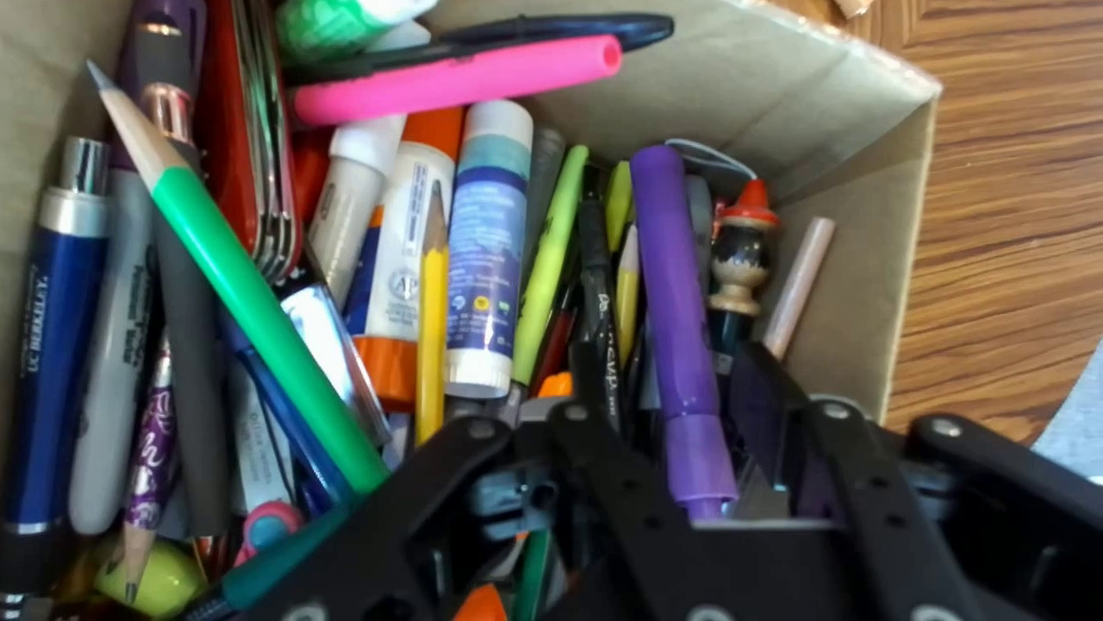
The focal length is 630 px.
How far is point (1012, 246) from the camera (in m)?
0.311
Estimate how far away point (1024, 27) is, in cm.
31.8
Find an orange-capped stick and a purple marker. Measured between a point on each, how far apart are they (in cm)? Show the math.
Orange-capped stick: pixel (408, 234), depth ≈ 18.3 cm
Purple marker: pixel (678, 292), depth ≈ 19.2 cm
Difference in the image plane ≈ 8.2 cm
Depth difference = 19.2 - 18.3 = 0.9 cm
Total distance = sqrt(difference in the image plane^2 + depth difference^2) = sqrt(8.2^2 + 0.9^2) = 8.2 cm
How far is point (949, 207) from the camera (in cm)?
30.1
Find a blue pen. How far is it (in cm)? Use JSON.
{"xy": [65, 346], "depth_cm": 13.8}
